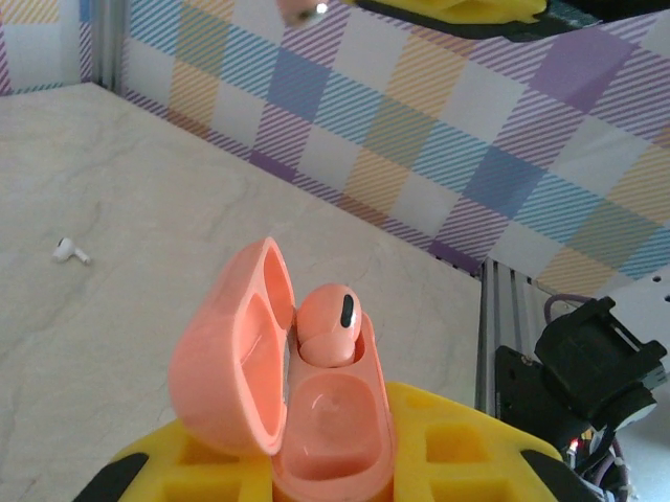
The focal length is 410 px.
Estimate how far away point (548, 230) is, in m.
0.630
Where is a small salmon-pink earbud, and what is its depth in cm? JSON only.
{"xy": [329, 319], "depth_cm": 9.0}
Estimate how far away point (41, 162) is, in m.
0.475
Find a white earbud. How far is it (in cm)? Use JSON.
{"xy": [66, 248], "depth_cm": 37.7}
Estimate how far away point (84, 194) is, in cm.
45.9
